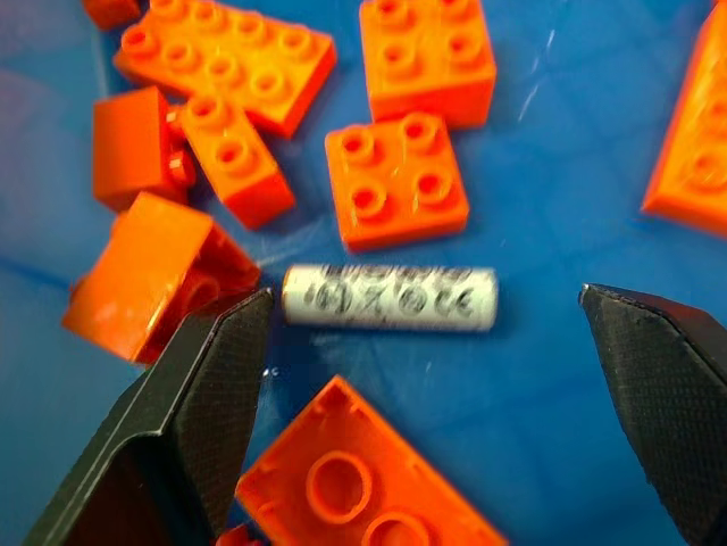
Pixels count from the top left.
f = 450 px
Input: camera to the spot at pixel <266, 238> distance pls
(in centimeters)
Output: The spot at pixel <266, 238> sits about 12.2 cm away.
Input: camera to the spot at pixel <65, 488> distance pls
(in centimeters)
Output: The spot at pixel <65, 488> sits about 5.1 cm away.
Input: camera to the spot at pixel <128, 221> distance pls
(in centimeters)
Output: The spot at pixel <128, 221> sits about 9.5 cm away.
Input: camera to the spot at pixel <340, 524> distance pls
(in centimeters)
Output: The spot at pixel <340, 524> sits about 8.8 cm away.
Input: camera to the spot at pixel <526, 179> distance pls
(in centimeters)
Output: The spot at pixel <526, 179> sits about 12.2 cm away.
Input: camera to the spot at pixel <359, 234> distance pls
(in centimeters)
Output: The spot at pixel <359, 234> sits about 11.0 cm away.
